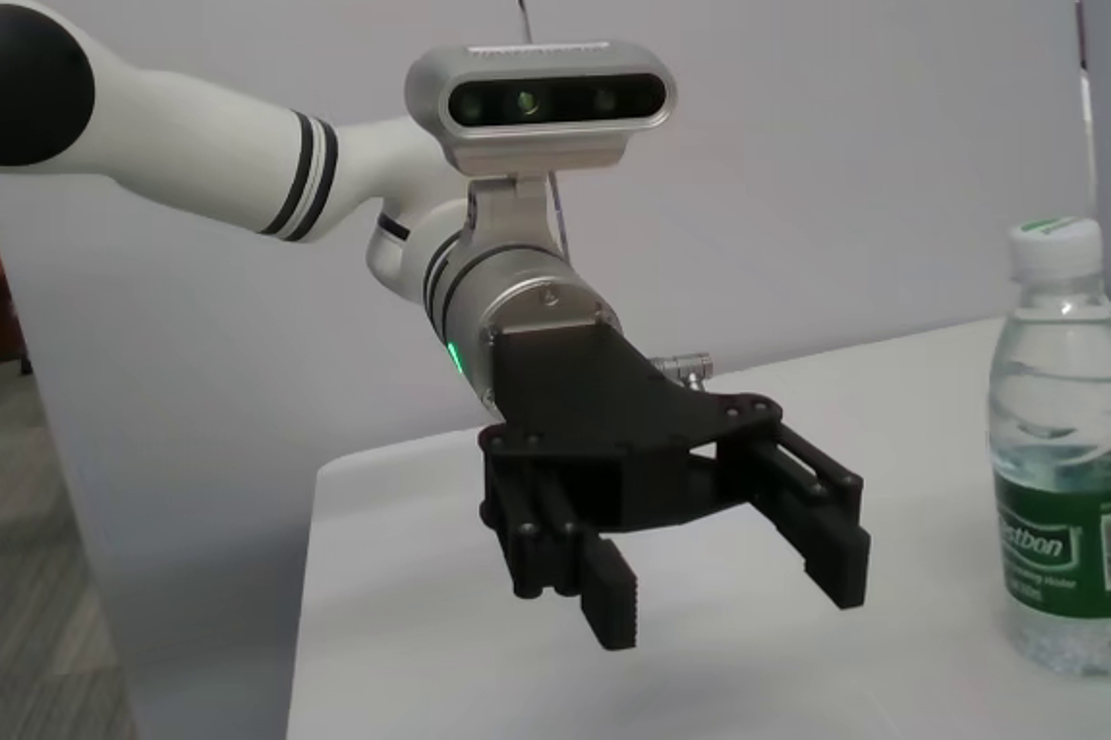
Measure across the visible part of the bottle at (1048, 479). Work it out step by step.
True size ≈ 18.4 cm
Opposite edges: (1048, 221), (1048, 669)
Size in pixels = 669 - 221 = 448 px
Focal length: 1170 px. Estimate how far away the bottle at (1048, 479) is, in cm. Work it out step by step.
Depth = focal length × true size / size in pixels = 1170 × 18.4 / 448 = 48.1 cm
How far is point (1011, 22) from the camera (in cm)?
86.1
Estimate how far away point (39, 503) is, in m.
2.93
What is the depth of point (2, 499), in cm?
298.9
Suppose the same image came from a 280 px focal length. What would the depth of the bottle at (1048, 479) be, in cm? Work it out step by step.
Depth = focal length × true size / size in pixels = 280 × 18.4 / 448 = 11.5 cm
